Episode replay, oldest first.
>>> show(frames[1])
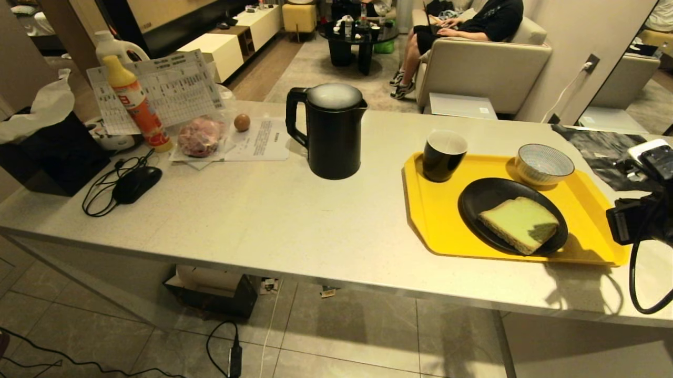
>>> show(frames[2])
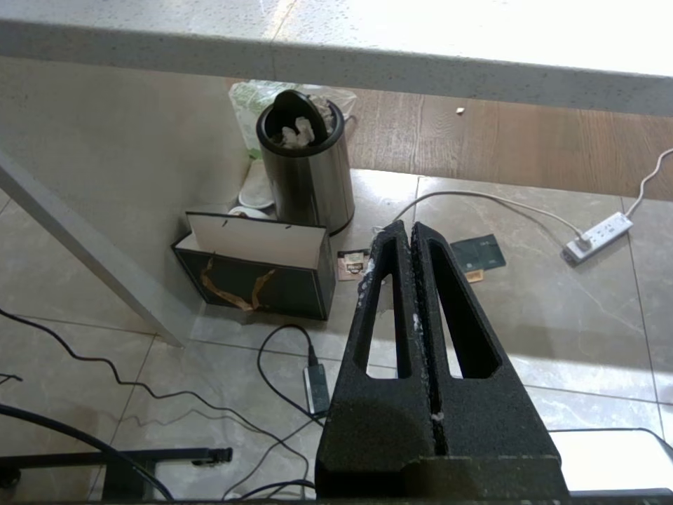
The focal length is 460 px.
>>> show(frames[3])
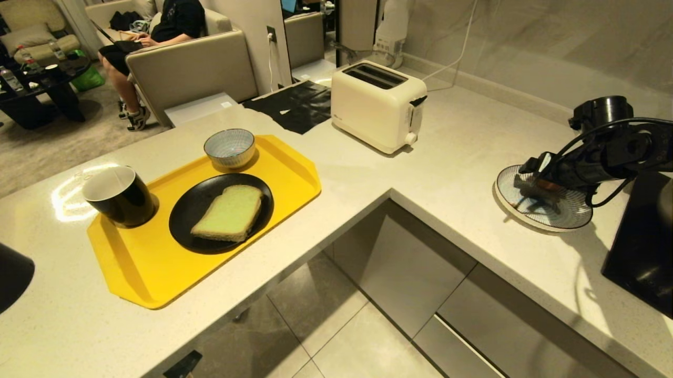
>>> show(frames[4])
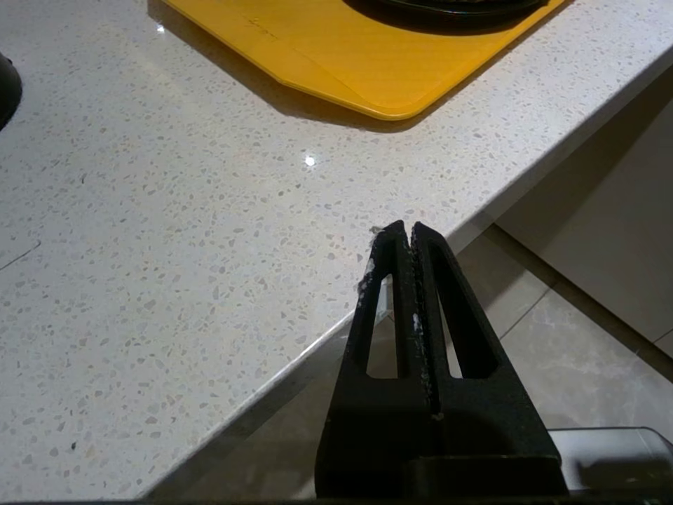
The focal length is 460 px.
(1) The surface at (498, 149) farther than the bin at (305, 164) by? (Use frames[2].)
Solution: approximately 52cm
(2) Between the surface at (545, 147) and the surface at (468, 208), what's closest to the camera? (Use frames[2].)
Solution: the surface at (468, 208)
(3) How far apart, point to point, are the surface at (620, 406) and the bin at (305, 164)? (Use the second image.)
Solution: approximately 90cm
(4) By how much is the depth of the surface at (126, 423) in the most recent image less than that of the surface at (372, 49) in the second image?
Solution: 15cm
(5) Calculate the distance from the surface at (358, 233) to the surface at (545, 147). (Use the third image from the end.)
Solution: approximately 80cm
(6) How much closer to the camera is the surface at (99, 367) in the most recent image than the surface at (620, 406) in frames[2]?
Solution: 76cm
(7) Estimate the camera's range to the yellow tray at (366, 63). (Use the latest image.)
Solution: approximately 33cm
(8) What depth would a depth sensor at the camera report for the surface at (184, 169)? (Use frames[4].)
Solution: approximately 29cm
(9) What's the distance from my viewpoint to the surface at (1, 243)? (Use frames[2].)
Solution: approximately 133cm
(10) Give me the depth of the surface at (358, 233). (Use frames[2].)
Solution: approximately 128cm
